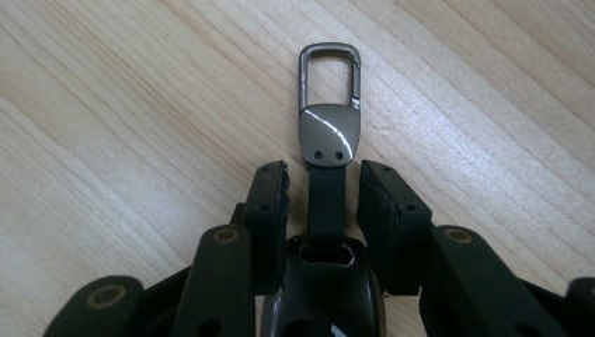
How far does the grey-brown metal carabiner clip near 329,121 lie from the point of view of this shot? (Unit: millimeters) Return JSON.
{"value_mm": 102}
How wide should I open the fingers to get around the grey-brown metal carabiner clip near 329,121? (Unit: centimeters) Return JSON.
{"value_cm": 2.1}
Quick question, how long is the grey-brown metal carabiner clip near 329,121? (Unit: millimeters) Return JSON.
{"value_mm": 42}
